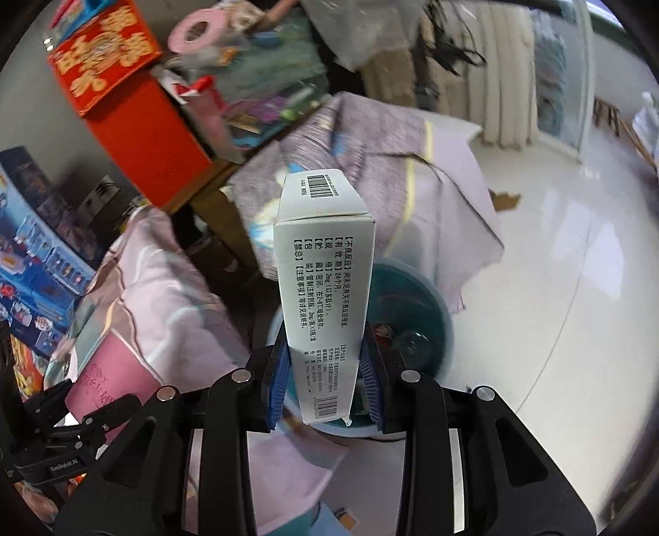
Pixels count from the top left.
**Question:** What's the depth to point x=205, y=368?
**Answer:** approximately 24.9 centimetres

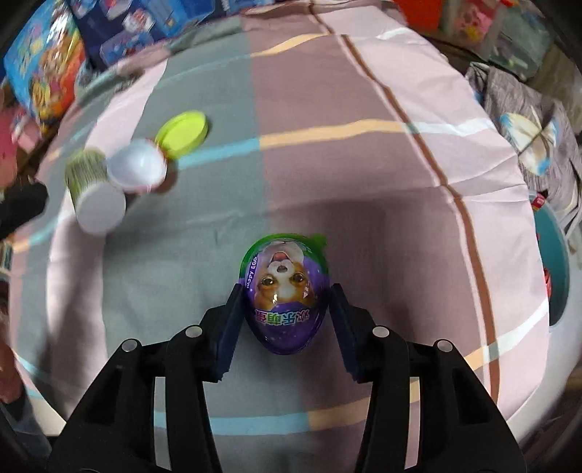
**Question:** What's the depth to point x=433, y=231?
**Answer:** approximately 13.2 centimetres

